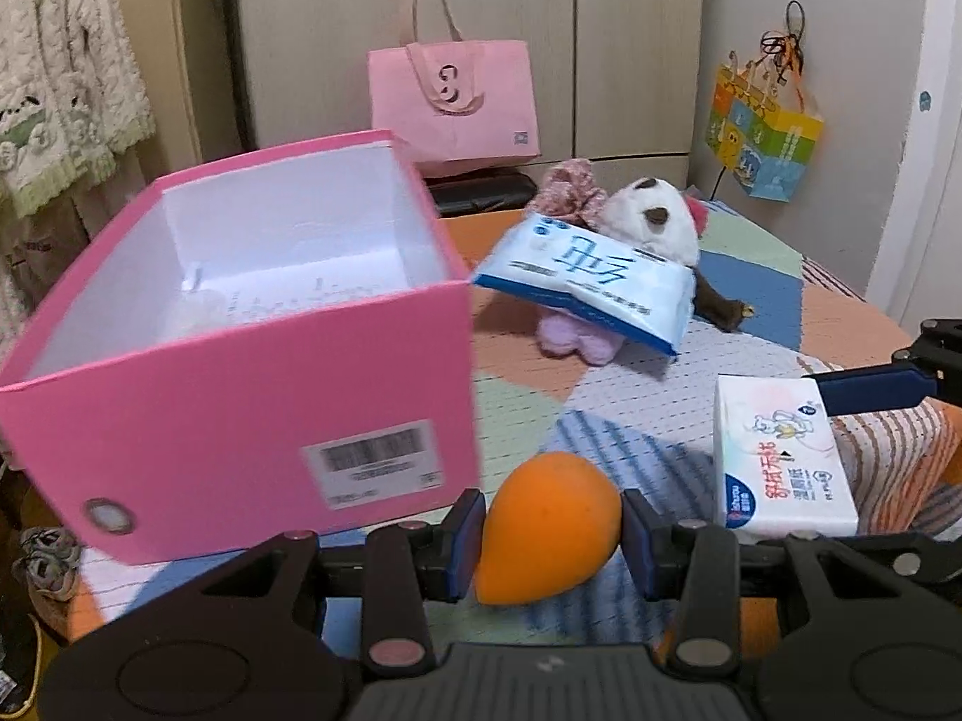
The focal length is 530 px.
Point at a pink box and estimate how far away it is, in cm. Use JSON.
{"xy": [250, 362], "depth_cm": 14.7}
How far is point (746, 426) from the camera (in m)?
0.174
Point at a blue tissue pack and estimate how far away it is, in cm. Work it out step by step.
Position in the image: (624, 289)
Endpoints: (497, 244), (691, 315)
Size in pixels = √((691 - 497)² + (315 - 244)²) = 207 px
Real size ≈ 12.4 cm
Distance = focal length · real size / size in pixels = 530 · 12.4 / 207 = 31.7 cm
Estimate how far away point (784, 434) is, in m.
0.168
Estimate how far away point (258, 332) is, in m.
0.142
